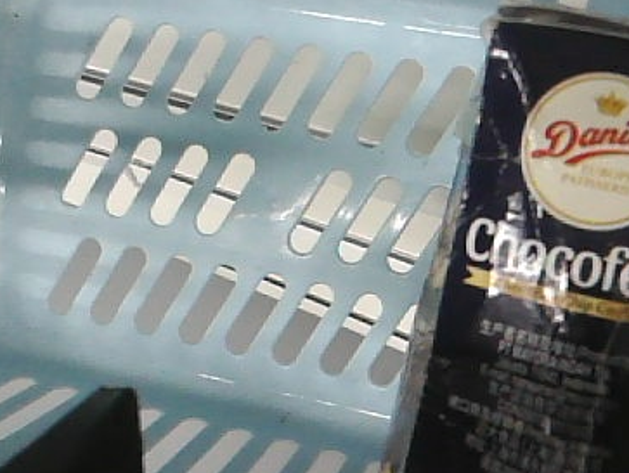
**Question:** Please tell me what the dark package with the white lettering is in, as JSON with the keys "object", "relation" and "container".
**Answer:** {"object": "dark package", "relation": "in", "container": "light blue plastic basket"}

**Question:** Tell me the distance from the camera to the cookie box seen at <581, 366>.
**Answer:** 121 mm.

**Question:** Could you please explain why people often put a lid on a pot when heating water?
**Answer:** A lid keeps heat and steam in, so the water heats up faster.

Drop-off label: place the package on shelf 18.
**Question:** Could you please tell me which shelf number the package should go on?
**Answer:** Shelf 18

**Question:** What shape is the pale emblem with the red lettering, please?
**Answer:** Round, like a circle

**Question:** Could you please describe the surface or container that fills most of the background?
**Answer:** A light blue slotted plastic basket

